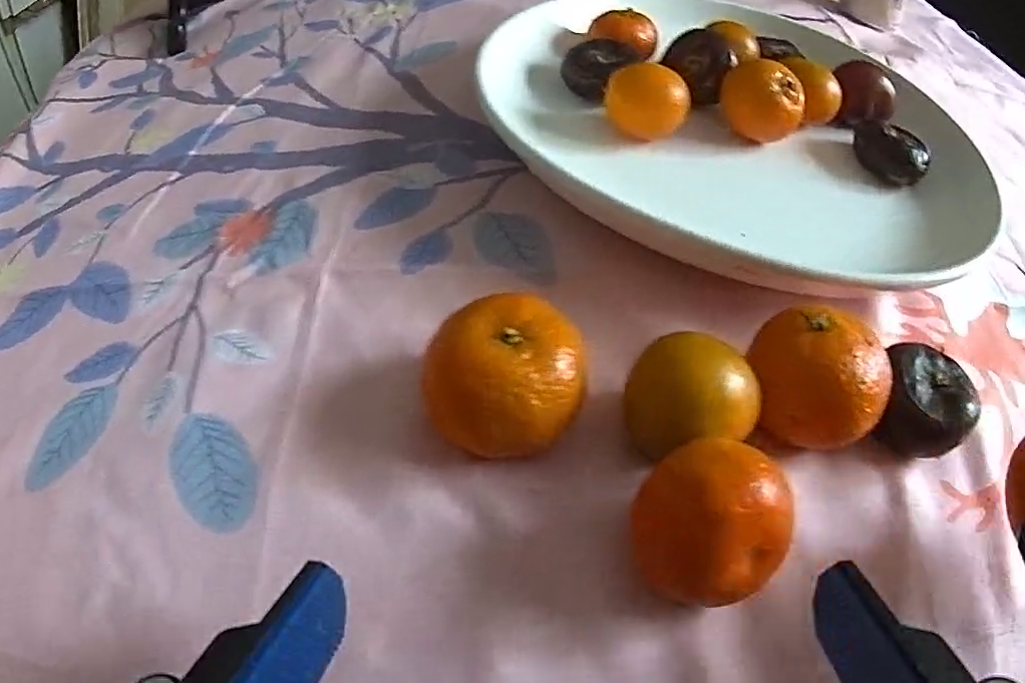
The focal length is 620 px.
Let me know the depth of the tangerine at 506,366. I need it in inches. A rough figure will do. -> 6 inches.
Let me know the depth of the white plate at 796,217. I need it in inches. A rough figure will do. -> 9 inches.
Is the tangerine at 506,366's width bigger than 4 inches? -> No.
